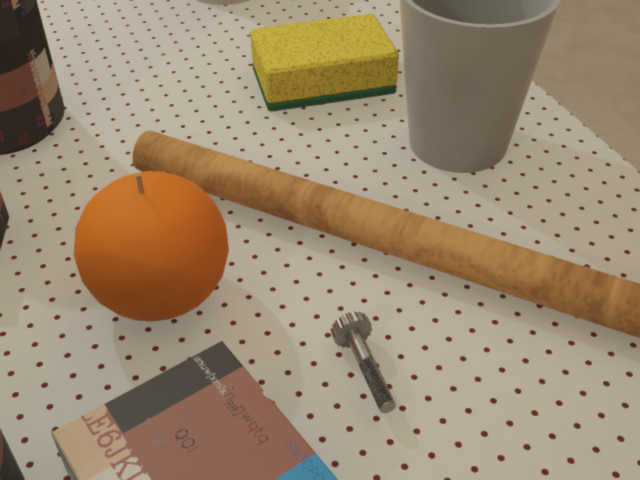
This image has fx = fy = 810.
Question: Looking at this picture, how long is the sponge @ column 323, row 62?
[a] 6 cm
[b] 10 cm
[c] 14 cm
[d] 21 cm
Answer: b

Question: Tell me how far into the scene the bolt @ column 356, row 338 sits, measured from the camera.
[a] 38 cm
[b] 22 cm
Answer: a

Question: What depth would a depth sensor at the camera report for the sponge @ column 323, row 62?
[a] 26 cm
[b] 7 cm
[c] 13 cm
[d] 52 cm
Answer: d

